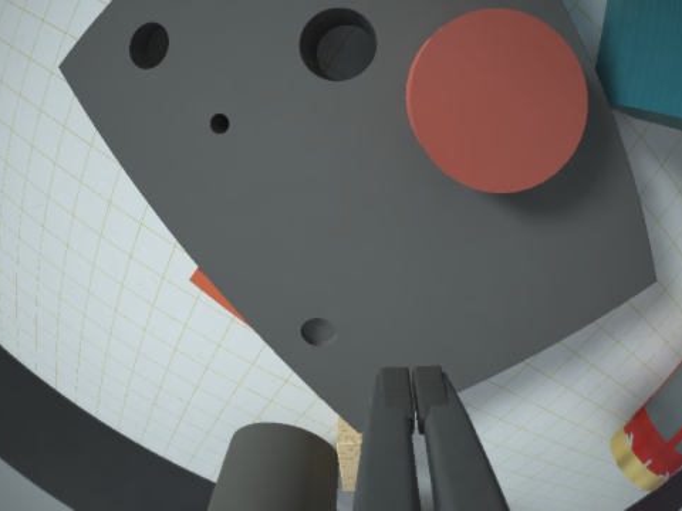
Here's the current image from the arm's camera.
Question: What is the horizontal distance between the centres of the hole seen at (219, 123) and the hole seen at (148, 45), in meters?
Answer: 0.037

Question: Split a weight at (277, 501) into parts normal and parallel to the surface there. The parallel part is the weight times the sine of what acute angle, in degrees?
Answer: 90

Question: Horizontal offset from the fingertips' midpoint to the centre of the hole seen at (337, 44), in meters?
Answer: 0.085

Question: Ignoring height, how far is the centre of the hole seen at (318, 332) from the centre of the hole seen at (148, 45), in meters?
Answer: 0.116

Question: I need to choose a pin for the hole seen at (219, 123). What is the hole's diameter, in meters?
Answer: 0.007

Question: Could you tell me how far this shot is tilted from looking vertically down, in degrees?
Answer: 26

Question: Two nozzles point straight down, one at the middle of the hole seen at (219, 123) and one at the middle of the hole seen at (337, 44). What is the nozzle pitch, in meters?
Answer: 0.042

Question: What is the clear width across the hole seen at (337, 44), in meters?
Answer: 0.022

